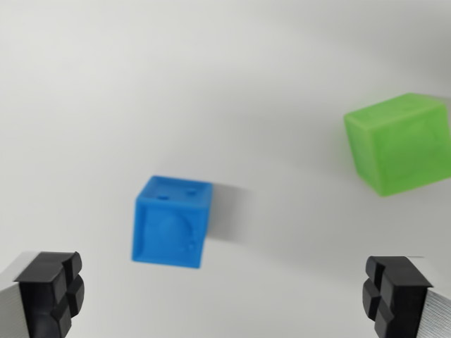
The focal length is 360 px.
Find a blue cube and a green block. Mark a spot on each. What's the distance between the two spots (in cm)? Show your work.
Blue cube: pixel (173, 205), depth ≈ 26.7 cm
Green block: pixel (399, 141), depth ≈ 24.9 cm
Offset across the image ≈ 16.7 cm
Depth offset = 26.7 - 24.9 = 1.8 cm
Straight-line distance = √(offset across the image² + depth offset²) = √(16.7² + 1.8²) = 16.8 cm
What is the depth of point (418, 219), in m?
0.322
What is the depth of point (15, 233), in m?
0.331
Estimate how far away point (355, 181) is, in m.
0.313
